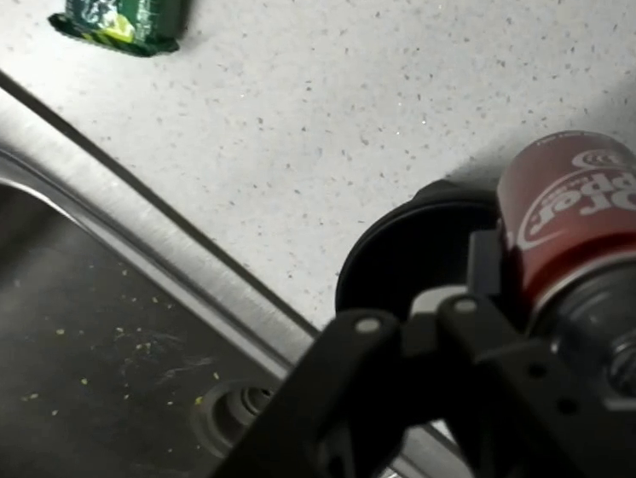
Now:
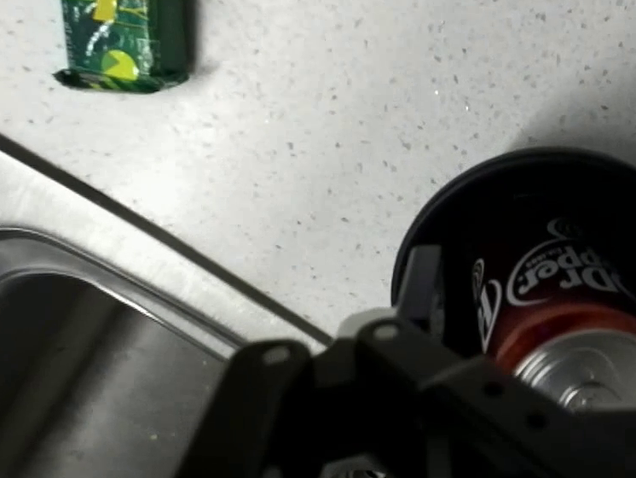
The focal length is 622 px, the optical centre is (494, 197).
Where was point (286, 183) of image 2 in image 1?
[250, 152]
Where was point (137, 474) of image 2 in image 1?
[37, 362]
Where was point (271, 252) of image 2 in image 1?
[224, 206]
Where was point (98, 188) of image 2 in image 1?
[67, 120]
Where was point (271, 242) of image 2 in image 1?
[226, 198]
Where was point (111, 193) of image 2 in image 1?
[79, 127]
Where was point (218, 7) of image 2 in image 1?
out of view
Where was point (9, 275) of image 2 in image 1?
out of view
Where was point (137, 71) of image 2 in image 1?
[133, 35]
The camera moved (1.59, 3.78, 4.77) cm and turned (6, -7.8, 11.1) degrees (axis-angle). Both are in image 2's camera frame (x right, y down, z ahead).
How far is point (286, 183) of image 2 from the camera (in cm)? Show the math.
Same point in image 1: (250, 152)
Lens distortion: small
Corrected for the turn = (250, 152) rotated by (-6, 7.8, -11.1) degrees = (345, 255)
Disparity in y = 255 - 183 = 72 px
Pixels from centre = 255 - 197 = 58 px
Depth = (focal length · move down - pixels from centre · move ahead) / disparity = (622 · 3.78 - 58 · 4.77) / 72 = (2351.16 - 276.66) / 72 = 2074.5 / 72 = 28.8 cm
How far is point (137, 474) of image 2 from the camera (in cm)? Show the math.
Same point in image 1: (37, 362)
Lens distortion: small
Corrected for the turn = (37, 362) rotated by (-6, 7.8, -11.1) degrees = (184, 492)
Disparity in x = 184 - 137 = 47 px
Pixels from centre = 184 - 494 = -310 px
Depth = (focal length · move right - pixels from centre · move ahead) / disparity = (622 · 1.59 - (-310) · 4.77) / 47 = (988.98 - (-1478.7)) / 47 = 2467.68 / 47 = 52.5 cm
